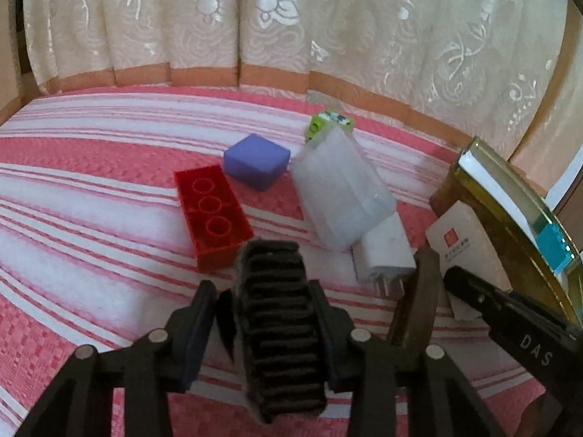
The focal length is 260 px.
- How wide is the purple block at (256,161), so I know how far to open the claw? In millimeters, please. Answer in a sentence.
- Measured across, the purple block at (256,161) comes to 44 millimeters.
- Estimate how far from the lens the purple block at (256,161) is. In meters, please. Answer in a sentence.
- The distance between the lens and the purple block at (256,161) is 0.183 meters.
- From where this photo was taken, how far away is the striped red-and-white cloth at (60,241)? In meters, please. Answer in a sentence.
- Looking through the camera, the striped red-and-white cloth at (60,241) is about 0.136 meters away.
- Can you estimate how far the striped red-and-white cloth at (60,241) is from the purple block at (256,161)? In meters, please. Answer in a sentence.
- In the real scene, the purple block at (256,161) and the striped red-and-white cloth at (60,241) are separated by 0.152 meters, point to point.
